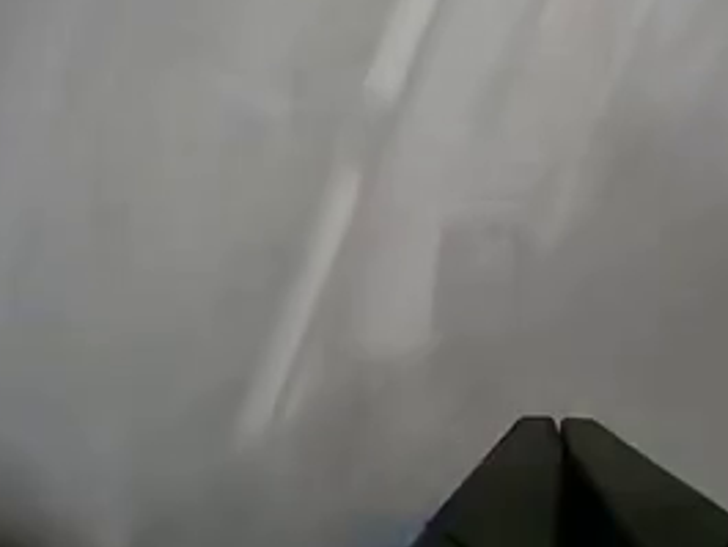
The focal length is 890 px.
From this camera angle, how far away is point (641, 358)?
7.13 inches

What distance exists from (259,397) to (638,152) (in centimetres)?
9.8

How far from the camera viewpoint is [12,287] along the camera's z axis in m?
0.217

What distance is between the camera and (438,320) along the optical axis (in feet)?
0.627

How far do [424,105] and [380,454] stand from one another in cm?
7.6

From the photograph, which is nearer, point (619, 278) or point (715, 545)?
point (715, 545)

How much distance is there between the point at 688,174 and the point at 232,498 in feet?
0.408

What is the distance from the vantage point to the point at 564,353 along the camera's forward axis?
185 millimetres

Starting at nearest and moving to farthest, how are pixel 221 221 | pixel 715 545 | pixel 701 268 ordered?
pixel 715 545 → pixel 701 268 → pixel 221 221

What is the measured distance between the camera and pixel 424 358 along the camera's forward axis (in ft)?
0.632

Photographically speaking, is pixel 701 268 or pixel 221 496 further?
pixel 221 496

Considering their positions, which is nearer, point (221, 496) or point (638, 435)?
point (638, 435)

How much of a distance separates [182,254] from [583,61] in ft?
0.318

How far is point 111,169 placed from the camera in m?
0.207

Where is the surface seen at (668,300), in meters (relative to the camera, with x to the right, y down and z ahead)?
(0.063, 0.006, 0.178)

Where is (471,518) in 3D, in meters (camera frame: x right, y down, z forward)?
(0.009, 0.021, 0.076)

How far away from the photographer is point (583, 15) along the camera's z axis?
0.177 m

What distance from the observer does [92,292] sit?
212mm

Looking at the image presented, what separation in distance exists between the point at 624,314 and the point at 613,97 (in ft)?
0.146

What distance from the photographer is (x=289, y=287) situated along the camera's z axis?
0.652 ft

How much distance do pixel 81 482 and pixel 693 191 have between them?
0.155 meters

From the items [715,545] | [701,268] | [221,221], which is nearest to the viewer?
[715,545]

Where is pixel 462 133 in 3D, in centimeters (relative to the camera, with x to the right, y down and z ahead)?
(2.1, -2.9, 18.5)
